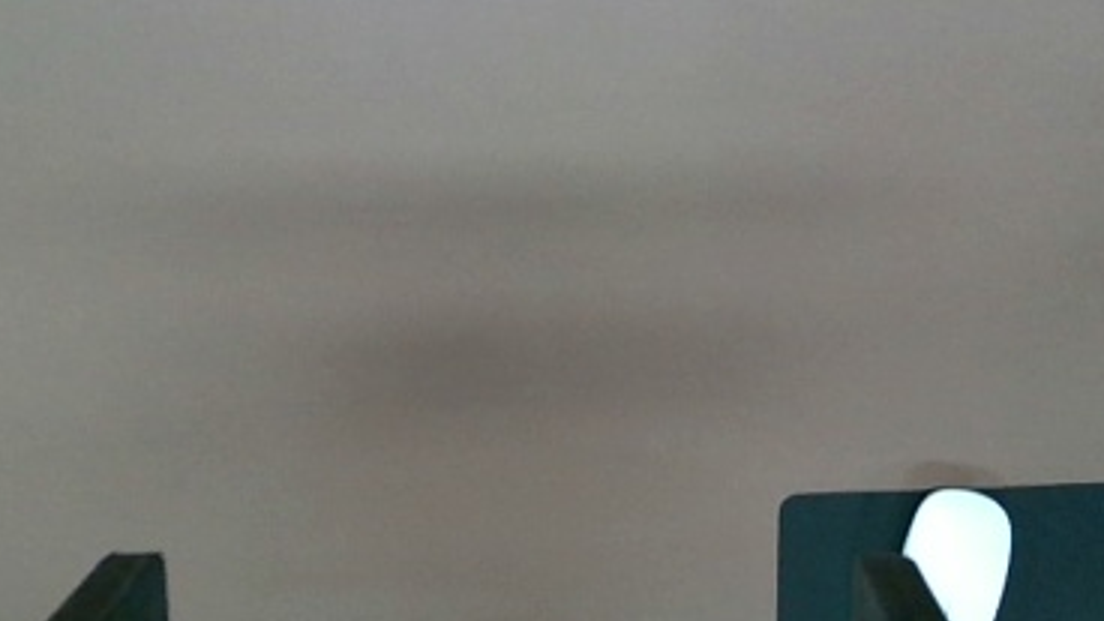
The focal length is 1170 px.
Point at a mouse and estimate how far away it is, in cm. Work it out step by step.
Position in the image: (958, 532)
Edge pixels: (904, 552), (1004, 585)
Size in pixels = √((1004 - 904)² + (585 - 552)²) = 105 px
Actual size ≈ 6.1 cm
Depth = focal length · actual size / size in pixels = 1170 · 6.1 / 105 = 68.0 cm
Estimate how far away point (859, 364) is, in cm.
63.3
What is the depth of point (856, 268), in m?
0.623
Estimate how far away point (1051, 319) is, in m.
0.632
